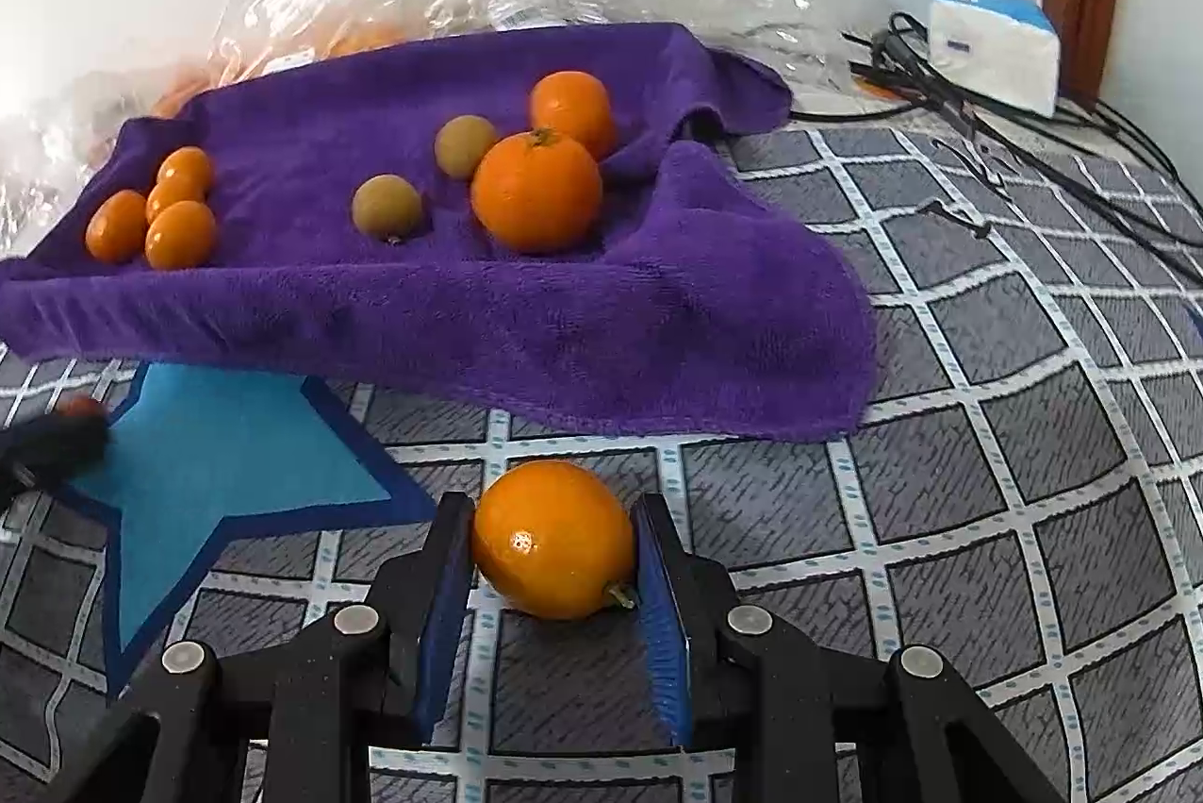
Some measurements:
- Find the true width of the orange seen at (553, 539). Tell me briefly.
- About 3.2cm across.
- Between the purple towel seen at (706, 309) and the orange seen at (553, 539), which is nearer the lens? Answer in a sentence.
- The closer one is the orange.
